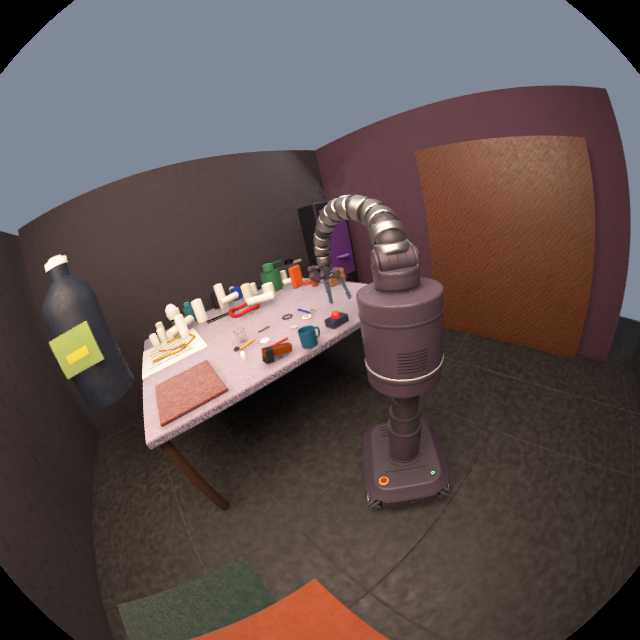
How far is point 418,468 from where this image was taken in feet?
3.168

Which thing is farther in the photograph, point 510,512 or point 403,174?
point 403,174

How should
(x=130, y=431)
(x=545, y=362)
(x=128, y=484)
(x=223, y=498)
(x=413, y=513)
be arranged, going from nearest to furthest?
(x=413, y=513) < (x=223, y=498) < (x=128, y=484) < (x=545, y=362) < (x=130, y=431)

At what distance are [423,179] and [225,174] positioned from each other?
6.931ft

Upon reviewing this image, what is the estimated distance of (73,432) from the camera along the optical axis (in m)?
1.260

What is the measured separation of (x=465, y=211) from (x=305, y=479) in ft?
8.065

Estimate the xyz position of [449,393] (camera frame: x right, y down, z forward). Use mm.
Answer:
(982, 557, 1605)

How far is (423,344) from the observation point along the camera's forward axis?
0.673m

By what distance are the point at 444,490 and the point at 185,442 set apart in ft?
6.271

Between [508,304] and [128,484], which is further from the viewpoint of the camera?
[508,304]

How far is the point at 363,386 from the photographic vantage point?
1947 mm

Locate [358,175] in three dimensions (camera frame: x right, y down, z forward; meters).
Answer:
(0.473, -1.776, 2.600)

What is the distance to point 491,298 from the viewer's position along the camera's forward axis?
1.916 metres

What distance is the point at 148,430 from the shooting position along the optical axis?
2.694 ft

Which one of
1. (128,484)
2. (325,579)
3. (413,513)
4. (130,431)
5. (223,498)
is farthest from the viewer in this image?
(130,431)

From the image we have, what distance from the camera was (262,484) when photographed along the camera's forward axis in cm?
124.1

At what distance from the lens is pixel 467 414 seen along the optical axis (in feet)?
4.500

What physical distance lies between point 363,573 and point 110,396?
1646 mm

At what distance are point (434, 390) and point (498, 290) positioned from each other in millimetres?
1138

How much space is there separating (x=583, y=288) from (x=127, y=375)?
3445mm

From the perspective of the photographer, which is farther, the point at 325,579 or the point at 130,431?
the point at 130,431

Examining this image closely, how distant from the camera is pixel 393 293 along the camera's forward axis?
724mm

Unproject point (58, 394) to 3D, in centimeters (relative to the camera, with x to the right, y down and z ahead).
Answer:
(-253.4, 72.2, 127.9)
